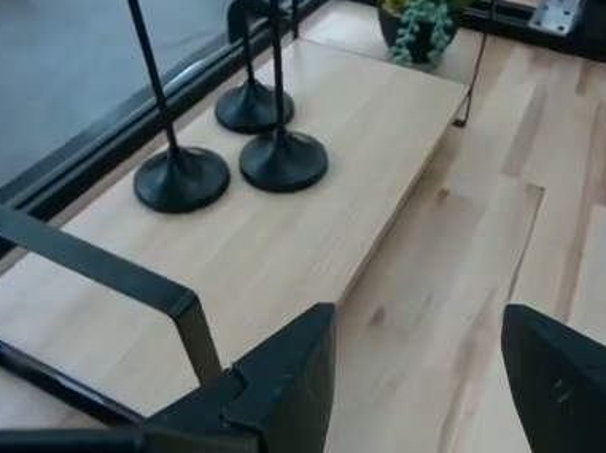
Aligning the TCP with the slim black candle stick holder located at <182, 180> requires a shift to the left.
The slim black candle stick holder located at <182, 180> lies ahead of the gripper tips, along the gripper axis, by 0.275m.
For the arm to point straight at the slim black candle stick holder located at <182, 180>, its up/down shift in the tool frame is 0.032m down.
